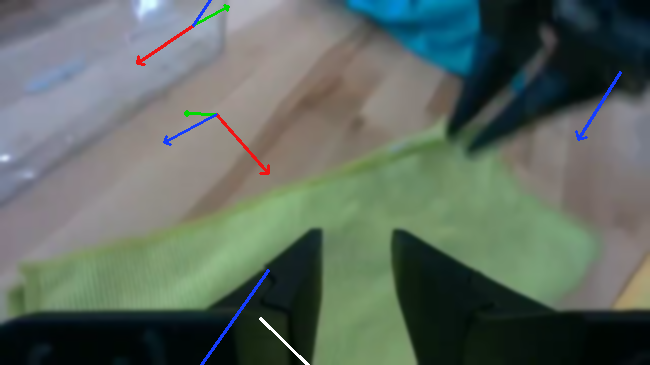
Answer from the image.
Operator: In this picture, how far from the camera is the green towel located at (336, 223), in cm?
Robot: 20.5 centimetres
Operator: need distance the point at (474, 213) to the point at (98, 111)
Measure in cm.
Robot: 26.4 centimetres
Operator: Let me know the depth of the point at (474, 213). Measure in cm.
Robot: 23.4 centimetres
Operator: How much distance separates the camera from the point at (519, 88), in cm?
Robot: 19.0 centimetres
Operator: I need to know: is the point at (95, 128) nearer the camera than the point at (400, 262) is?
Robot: no
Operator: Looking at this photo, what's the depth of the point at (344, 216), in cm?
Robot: 20.9 centimetres
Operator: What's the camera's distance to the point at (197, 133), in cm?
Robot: 22.0 centimetres
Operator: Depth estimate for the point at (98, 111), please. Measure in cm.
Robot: 21.2 centimetres
